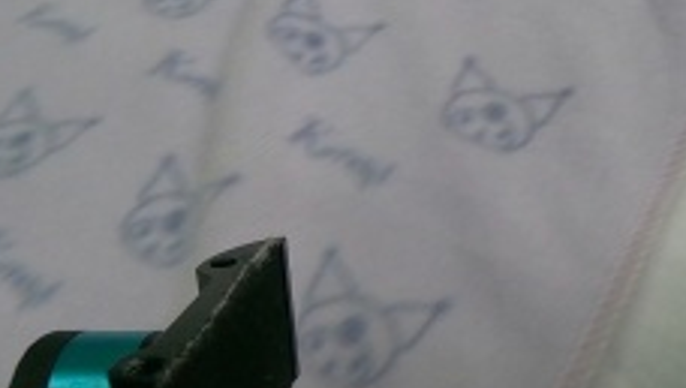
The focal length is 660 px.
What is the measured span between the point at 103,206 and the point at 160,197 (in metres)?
0.013

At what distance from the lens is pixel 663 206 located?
125 mm

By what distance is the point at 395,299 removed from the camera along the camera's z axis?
0.414ft

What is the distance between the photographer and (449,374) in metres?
0.115

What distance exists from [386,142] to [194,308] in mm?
77

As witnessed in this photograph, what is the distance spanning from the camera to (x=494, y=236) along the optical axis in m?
0.129

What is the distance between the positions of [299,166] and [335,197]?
0.043 feet

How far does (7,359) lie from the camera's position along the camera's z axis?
139 millimetres

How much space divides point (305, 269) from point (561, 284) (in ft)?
0.168

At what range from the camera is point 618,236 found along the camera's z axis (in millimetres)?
123

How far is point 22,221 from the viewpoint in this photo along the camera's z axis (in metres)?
0.161

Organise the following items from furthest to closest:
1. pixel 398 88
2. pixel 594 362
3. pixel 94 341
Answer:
pixel 398 88 > pixel 594 362 > pixel 94 341

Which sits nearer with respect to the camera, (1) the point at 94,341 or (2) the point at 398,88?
(1) the point at 94,341

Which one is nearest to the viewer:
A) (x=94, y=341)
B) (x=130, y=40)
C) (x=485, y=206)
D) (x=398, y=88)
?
(x=94, y=341)

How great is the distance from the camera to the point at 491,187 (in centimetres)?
13.7

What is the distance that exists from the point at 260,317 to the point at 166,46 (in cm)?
11.6

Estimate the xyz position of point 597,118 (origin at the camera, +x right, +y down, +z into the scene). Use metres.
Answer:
(0.057, -0.017, 0.142)

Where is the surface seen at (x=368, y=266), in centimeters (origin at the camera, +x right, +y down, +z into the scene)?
(0.6, 1.5, 13.2)

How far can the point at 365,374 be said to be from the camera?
0.389 feet

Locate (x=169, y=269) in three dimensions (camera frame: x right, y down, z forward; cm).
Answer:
(-3.5, 1.6, 14.3)

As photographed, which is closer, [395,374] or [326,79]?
[395,374]

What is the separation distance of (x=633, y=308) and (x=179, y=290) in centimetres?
9.0
